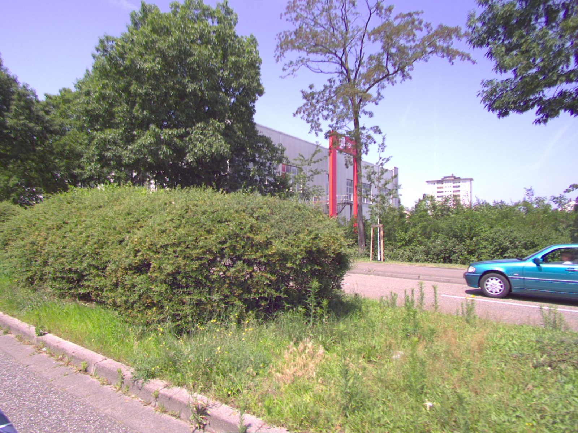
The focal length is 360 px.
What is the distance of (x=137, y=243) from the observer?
4.45 metres

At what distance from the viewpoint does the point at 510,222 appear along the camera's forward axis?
24.3 m

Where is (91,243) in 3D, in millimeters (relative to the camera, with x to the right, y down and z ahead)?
(-2930, 384, 5132)

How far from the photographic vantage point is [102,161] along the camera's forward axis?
23.3 meters

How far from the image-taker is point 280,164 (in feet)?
79.1

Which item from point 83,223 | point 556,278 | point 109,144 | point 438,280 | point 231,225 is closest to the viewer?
point 231,225

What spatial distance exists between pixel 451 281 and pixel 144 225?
1104cm

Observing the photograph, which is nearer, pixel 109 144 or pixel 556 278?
pixel 556 278

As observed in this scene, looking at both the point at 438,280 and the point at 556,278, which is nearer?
the point at 556,278

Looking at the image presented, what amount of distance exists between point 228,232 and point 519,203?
27072 millimetres

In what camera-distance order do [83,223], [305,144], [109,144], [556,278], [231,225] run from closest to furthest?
[231,225]
[83,223]
[556,278]
[109,144]
[305,144]

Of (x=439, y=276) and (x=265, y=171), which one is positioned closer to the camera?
(x=439, y=276)

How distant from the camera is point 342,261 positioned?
15.8ft

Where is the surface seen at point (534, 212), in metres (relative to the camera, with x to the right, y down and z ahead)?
(14.85, -0.22, 23.20)

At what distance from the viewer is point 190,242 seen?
405cm

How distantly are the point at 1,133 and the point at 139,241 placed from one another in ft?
96.7

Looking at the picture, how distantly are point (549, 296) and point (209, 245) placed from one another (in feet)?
27.7

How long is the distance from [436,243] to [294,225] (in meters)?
21.3

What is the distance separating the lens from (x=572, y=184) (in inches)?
730

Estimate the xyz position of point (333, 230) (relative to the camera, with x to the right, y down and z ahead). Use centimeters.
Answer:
(53, 17, 438)

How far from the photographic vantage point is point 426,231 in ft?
90.9

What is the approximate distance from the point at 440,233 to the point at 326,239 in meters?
23.2

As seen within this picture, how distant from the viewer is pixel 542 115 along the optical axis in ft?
46.0
